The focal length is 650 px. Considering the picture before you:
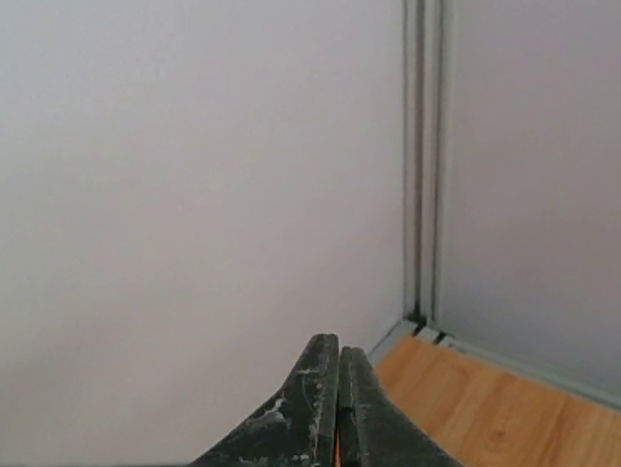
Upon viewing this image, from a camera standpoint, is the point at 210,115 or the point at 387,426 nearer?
the point at 387,426

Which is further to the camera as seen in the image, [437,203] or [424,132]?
[437,203]

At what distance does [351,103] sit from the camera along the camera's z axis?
0.59m

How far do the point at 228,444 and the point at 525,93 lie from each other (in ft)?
1.95

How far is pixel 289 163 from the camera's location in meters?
0.54

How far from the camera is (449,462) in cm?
8.2

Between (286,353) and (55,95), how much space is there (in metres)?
0.34

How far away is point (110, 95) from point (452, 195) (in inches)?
17.25

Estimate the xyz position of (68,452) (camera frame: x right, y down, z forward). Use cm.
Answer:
(-15.8, 14.3, 42.0)

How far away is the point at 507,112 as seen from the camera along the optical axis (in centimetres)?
63.6

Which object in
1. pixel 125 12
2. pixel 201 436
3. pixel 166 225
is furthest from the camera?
pixel 201 436

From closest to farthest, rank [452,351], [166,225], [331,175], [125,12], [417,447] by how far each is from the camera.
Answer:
[417,447] < [125,12] < [166,225] < [331,175] < [452,351]

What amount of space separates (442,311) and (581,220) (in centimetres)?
22.7

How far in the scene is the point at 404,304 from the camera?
0.80 meters

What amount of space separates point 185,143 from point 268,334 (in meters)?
0.21

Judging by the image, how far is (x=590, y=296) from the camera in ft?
2.19

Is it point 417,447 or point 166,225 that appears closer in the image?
point 417,447

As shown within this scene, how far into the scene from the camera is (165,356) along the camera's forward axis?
47.2 cm

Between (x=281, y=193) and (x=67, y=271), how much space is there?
0.20 m

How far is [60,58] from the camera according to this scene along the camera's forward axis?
0.35 metres

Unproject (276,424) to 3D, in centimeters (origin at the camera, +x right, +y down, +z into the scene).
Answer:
(-0.5, 2.8, 9.4)

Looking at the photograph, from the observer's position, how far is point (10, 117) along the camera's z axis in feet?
1.09

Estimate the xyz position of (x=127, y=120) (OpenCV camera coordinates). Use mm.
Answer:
(-108, -66, 392)
